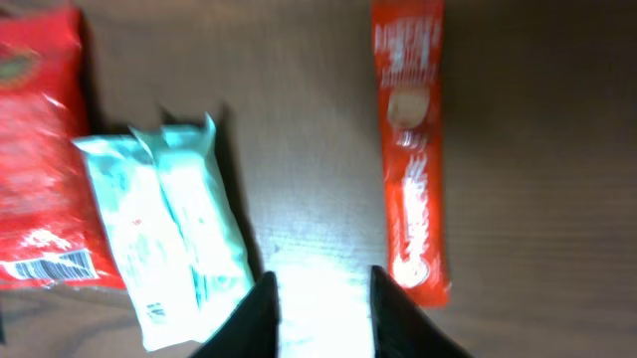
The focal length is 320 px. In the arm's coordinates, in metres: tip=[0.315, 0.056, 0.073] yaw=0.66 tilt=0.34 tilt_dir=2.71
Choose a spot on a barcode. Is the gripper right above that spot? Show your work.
Barcode: pixel (67, 267)
Where the gripper would land: (341, 221)
Error right in the picture ≈ -0.150 m
Error up in the picture ≈ -0.028 m
Picture right, in the arm's axes = (cos(yaw), sin(yaw)) = (cos(0.66), sin(0.66)) = (0.790, 0.613)
Picture up, in the arm's axes = (-sin(yaw), cos(yaw)) = (-0.613, 0.790)
Move = error right * picture right + error up * picture up = -0.150 * (0.790, 0.613) + (-0.028) * (-0.613, 0.790) = (-0.101, -0.114) m
Goal = tip + move = (0.315, 0.056) + (-0.101, -0.114) = (0.214, -0.058) m
Length of the move = sqrt((-0.101)^2 + (-0.114)^2) = 0.152 m
Lined up (within 0.02 m)? 0.152 >= 0.02, so no
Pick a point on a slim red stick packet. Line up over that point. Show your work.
Slim red stick packet: pixel (405, 19)
Where the gripper would land: (341, 221)
Error right in the picture ≈ 0.030 m
Error up in the picture ≈ 0.102 m
Picture right, in the arm's axes = (cos(yaw), sin(yaw)) = (cos(0.66), sin(0.66)) = (0.790, 0.613)
Picture up, in the arm's axes = (-sin(yaw), cos(yaw)) = (-0.613, 0.790)
Move = error right * picture right + error up * picture up = 0.030 * (0.790, 0.613) + 0.102 * (-0.613, 0.790) = (-0.039, 0.099) m
Goal = tip + move = (0.315, 0.056) + (-0.039, 0.099) = (0.276, 0.155) m
Length of the move = sqrt((-0.039)^2 + 0.099^2) = 0.106 m
Lined up to begin with (within 0.02 m)? 0.106 >= 0.02, so no
